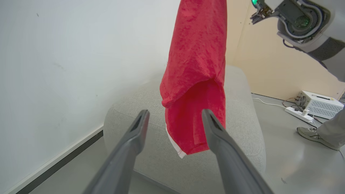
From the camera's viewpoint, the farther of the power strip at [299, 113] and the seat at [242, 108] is the power strip.
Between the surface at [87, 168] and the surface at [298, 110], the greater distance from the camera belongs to the surface at [298, 110].
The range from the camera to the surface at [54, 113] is 48 centimetres.
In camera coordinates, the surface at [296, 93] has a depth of 129 centimetres.
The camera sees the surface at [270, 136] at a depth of 87 centimetres.
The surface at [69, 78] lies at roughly 50 centimetres from the camera.
